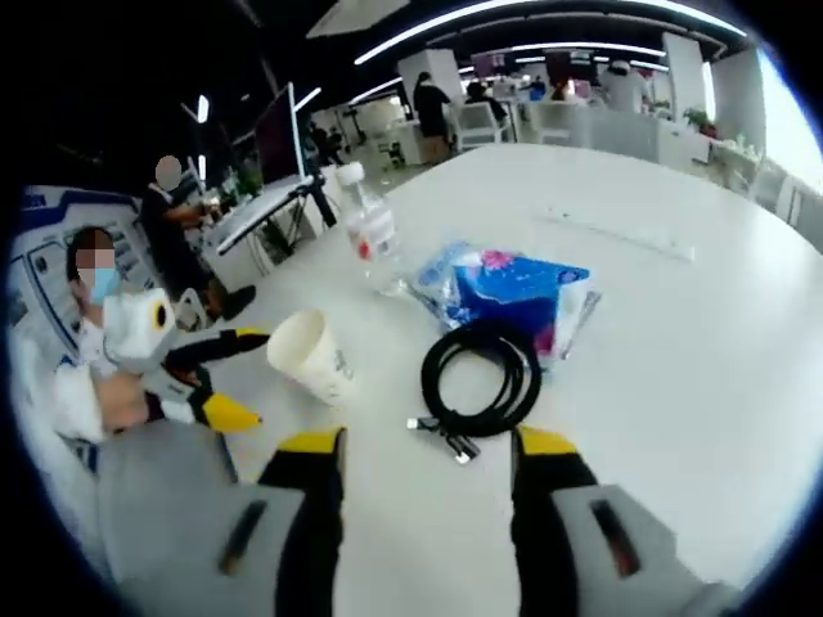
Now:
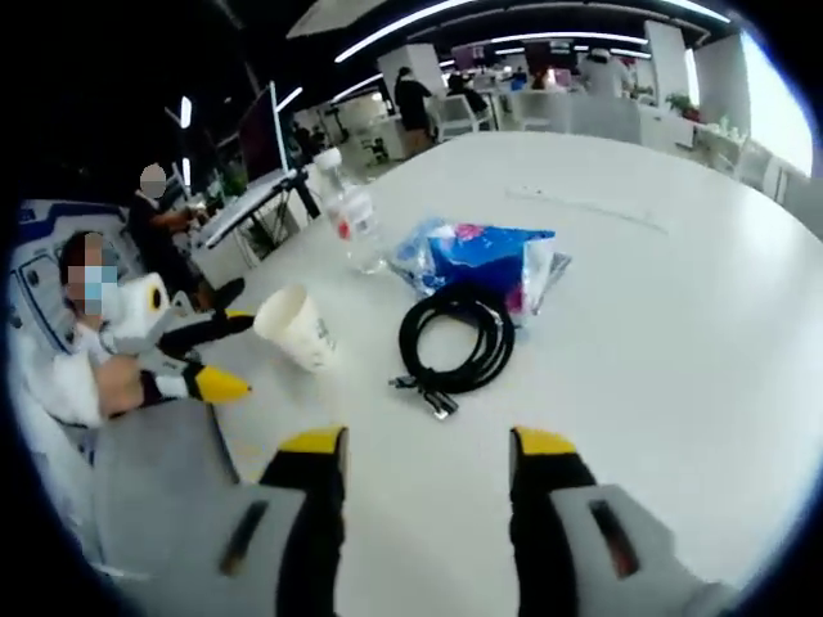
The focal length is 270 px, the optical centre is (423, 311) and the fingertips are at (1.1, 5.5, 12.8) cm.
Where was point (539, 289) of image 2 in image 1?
[570, 332]
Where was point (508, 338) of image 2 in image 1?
[535, 382]
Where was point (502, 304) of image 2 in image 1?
[530, 345]
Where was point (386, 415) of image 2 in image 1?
[405, 454]
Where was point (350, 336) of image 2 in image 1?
[368, 364]
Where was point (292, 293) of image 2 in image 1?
[309, 321]
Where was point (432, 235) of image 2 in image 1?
[458, 264]
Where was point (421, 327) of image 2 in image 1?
[443, 362]
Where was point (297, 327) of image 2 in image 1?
[314, 361]
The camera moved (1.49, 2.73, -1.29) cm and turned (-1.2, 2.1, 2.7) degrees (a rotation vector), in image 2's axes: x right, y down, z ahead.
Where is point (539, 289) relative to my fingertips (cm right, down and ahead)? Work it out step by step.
Same point in image 1: (570, 332)
Lens distortion: too large to triangulate
Estimated depth ≈ 22.2 cm
Right of the camera ≈ 10.2 cm
Down from the camera ≈ -1.9 cm
From the fingertips = (right, down, depth) − fingertips = (10.2, -1.9, 22.2) − (1.1, 5.5, 12.8) = (9.1, -7.4, 9.4) cm
Would the fingertips close on that exact spot? no
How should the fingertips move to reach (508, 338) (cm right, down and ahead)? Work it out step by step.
Same point in image 1: (535, 382)
Lens distortion: too large to triangulate
Estimated depth ≈ 22.0 cm
Right of the camera ≈ 7.2 cm
Down from the camera ≈ 2.2 cm
From the fingertips = (right, down, depth) − fingertips = (7.2, 2.2, 22.0) − (1.1, 5.5, 12.8) = (6.1, -3.3, 9.2) cm
Would the fingertips close on that exact spot? no
